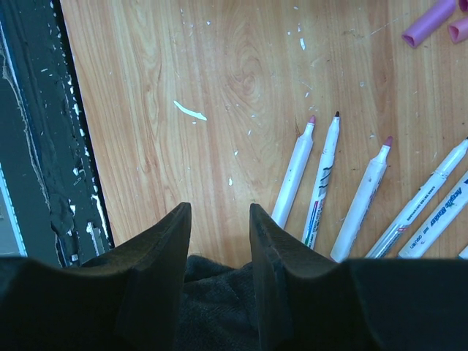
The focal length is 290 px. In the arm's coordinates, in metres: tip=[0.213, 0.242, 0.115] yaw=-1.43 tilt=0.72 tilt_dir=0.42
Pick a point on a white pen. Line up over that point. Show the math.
White pen: pixel (454, 202)
Spot straight below the gripper: (251, 175)
Offset right in the picture ~ 0.149 m
Offset up in the picture ~ -0.010 m
Picture right, in the arm's axes = (cos(yaw), sin(yaw)) = (cos(-1.43), sin(-1.43)) = (0.140, -0.990)
Picture up, in the arm's axes = (-sin(yaw), cos(yaw)) = (0.990, 0.140)
Move = offset right * picture right + offset up * picture up = 0.149 * (0.140, -0.990) + (-0.010) * (0.990, 0.140) = (0.011, -0.149) m
New position = tip + move = (0.213, 0.242) + (0.011, -0.149) = (0.224, 0.093) m
Length of the move = sqrt(0.011**2 + (-0.149)**2) = 0.149 m
Lined up before moving (within 0.02 m)? 0.149 >= 0.02, so no
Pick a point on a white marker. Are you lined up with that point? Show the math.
White marker: pixel (369, 184)
Spot straight below the gripper: (251, 175)
Offset right in the picture ~ 0.092 m
Offset up in the picture ~ 0.000 m
Picture right, in the arm's axes = (cos(yaw), sin(yaw)) = (cos(-1.43), sin(-1.43)) = (0.140, -0.990)
Picture up, in the arm's axes = (-sin(yaw), cos(yaw)) = (0.990, 0.140)
Move = offset right * picture right + offset up * picture up = 0.092 * (0.140, -0.990) + 0.000 * (0.990, 0.140) = (0.013, -0.091) m
New position = tip + move = (0.213, 0.242) + (0.013, -0.091) = (0.226, 0.151) m
Length of the move = sqrt(0.013**2 + (-0.091)**2) = 0.092 m
Lined up (within 0.02 m)? 0.092 >= 0.02, so no
